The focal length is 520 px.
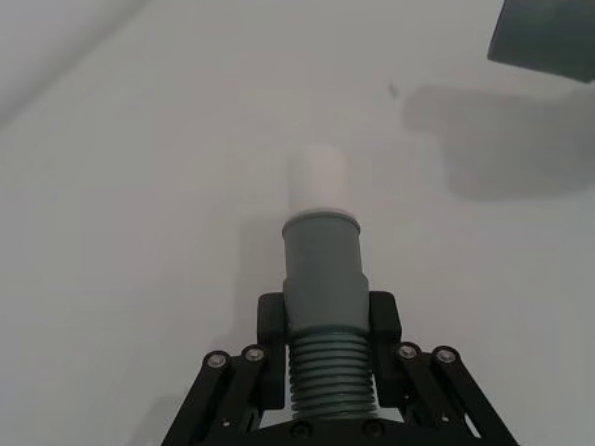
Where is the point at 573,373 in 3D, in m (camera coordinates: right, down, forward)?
(0.080, 0.044, 0.144)

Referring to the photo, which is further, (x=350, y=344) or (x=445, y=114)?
(x=445, y=114)

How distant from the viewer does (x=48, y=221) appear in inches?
6.69

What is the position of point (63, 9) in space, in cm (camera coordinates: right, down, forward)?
(-9.8, -8.9, 22.1)

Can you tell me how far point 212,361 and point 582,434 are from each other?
0.103m

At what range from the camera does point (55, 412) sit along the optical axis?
13.9 centimetres

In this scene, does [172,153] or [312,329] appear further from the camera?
[172,153]

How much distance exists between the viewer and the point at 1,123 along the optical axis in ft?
0.628

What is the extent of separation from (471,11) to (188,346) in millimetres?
178

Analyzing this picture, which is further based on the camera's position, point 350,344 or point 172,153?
point 172,153

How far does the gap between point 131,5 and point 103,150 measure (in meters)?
0.076

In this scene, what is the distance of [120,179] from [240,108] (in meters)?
0.050

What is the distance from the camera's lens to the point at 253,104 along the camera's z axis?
0.193 metres

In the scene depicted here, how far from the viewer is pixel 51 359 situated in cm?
14.7

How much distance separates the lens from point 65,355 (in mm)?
147

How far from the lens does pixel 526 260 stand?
162mm

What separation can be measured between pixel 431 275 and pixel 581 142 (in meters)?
0.082

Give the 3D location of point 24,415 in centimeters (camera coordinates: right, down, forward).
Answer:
(-7.5, 5.3, 13.9)

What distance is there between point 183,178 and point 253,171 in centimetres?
2.4

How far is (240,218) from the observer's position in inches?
6.66

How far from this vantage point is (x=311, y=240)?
143mm
